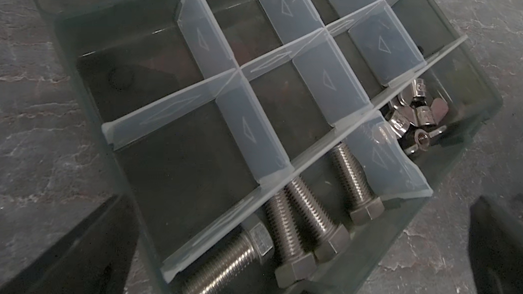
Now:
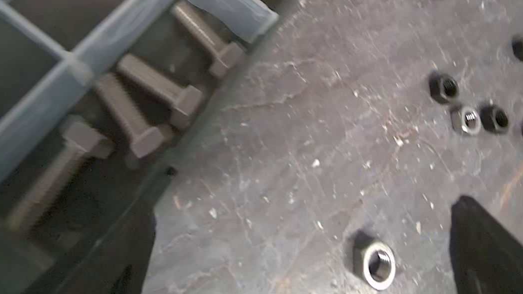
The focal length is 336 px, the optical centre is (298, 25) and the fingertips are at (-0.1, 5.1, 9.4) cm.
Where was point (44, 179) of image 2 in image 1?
[217, 264]
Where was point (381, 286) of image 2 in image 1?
out of view
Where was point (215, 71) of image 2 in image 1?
[355, 216]
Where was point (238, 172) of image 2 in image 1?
out of view
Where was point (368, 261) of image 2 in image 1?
out of view
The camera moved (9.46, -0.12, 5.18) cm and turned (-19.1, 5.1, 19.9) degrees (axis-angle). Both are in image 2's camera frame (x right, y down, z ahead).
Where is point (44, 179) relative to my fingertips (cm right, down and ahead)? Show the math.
In image 1: (217, 264)
Lens distortion: small
Corrected for the turn = (217, 264) rotated by (19.1, -5.1, -19.9) degrees = (258, 142)
Disparity in x = 258 - 44 = 214 px
Pixels from centre = 258 - 298 = -40 px
Depth = (focal length * move right - pixels from centre * move ahead) / disparity = (336 * 9.46 - (-40) * 5.18) / 214 = (3178.56 - (-207.2)) / 214 = 3385.76 / 214 = 15.8 cm
Right of the camera: about -12.0 cm
Down from the camera: about 6.8 cm
From the fingertips = (right, down, depth) - fingertips = (-12.0, 6.8, 15.8) - (-0.1, 5.1, 9.4) = (-11.9, 1.7, 6.4) cm
If I closed now, would that point be between the fingertips? no
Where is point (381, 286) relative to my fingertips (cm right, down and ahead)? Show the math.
In image 1: out of view, so can't triangulate
Depth by eye: about 20.5 cm
Right of the camera: about 5.1 cm
Down from the camera: about 14.9 cm
From the fingertips = (right, down, depth) - fingertips = (5.1, 14.9, 20.5) - (-0.1, 5.1, 9.4) = (5.2, 9.8, 11.1) cm
If I closed now, would that point be between the fingertips? no
